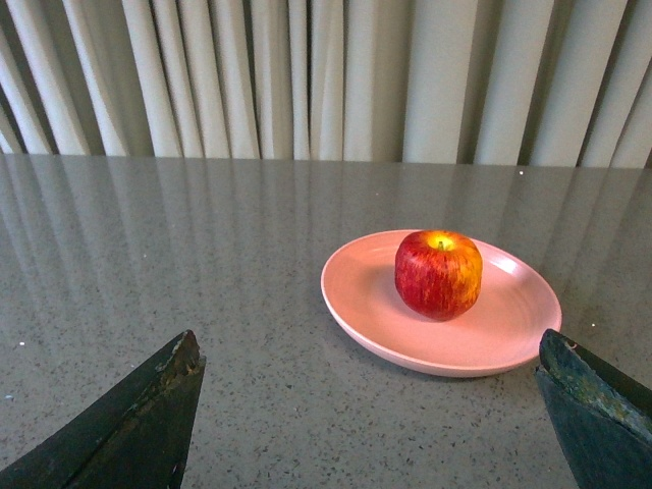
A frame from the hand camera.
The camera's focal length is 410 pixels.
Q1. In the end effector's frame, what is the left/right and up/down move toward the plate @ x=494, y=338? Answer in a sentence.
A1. The gripper should go 0.124 m right and 0.150 m down.

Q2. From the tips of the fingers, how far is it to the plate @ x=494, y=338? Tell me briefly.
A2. 0.253 m, roughly.

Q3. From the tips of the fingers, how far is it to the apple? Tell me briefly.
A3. 0.216 m, roughly.

